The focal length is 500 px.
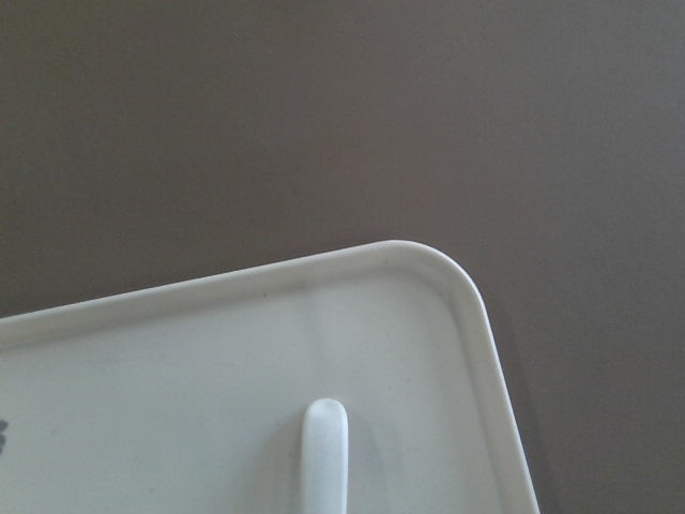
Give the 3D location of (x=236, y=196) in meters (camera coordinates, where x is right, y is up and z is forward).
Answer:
(-0.046, 0.027, 0.213)

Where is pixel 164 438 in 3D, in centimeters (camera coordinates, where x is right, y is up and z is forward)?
(-6.9, -6.9, 19.2)

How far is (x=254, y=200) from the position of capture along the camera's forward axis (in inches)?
8.40

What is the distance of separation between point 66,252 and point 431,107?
169mm

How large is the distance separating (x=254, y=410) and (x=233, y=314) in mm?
39

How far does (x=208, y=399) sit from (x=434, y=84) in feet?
0.547

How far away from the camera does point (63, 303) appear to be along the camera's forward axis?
203 millimetres

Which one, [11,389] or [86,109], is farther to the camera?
[86,109]

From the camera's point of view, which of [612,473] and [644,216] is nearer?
[612,473]

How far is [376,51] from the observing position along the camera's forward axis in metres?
0.228

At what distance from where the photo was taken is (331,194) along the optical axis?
0.214 metres

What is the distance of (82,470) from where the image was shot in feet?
0.620

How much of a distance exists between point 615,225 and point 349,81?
13.2 centimetres

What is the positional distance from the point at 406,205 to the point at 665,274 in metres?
0.113

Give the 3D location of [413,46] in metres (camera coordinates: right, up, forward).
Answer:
(0.032, 0.098, 0.229)

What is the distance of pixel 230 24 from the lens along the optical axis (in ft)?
0.754

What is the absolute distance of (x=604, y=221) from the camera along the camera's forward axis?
0.214m

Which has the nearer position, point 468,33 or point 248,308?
point 248,308

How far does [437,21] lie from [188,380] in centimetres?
19.3

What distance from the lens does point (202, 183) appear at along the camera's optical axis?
21.4 cm

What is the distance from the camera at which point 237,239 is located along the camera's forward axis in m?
0.210
